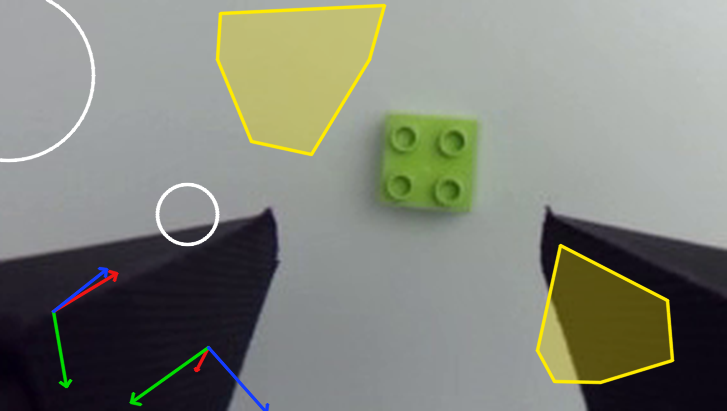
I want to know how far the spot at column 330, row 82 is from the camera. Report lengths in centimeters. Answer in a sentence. Along the camera's viewing axis, the spot at column 330, row 82 is 21.5 centimetres out.
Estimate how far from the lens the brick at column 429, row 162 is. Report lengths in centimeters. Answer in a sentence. The picture puts the brick at column 429, row 162 at a depth of 20.2 centimetres.
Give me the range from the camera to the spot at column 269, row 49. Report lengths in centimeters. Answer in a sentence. Looking through the camera, the spot at column 269, row 49 is about 22.0 centimetres away.
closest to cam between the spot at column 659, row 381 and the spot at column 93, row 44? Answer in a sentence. The spot at column 659, row 381 and the spot at column 93, row 44 differ in depth, and the closer of them is the spot at column 659, row 381.
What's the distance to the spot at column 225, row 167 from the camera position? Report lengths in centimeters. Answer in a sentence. Measured from the camera, the spot at column 225, row 167 is 23.1 centimetres away.
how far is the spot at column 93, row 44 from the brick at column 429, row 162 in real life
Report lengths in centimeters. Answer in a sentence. Measured in 3D, the distance from the brick at column 429, row 162 to the spot at column 93, row 44 is 16.5 centimetres.
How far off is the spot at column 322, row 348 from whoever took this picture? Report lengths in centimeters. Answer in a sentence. The spot at column 322, row 348 sits 23.3 centimetres from the camera.
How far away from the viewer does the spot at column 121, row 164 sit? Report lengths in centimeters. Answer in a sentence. The picture puts the spot at column 121, row 164 at a depth of 24.5 centimetres.
